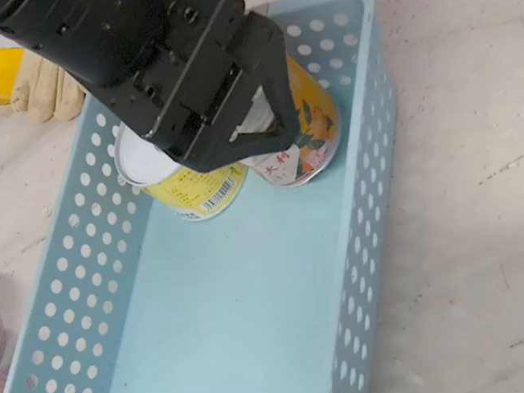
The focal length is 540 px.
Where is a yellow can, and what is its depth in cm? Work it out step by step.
Pixel: (195, 194)
Opposite edges: (116, 160), (234, 198)
Size in the image = √((234 − 116)² + (198 − 160)²) = 124 px
True size ≈ 8.6 cm
Depth = focal length × true size / size in the image = 540 × 8.6 / 124 = 37.5 cm
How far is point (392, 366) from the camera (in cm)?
29.9
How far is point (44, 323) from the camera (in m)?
0.354
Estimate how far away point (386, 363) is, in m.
0.302
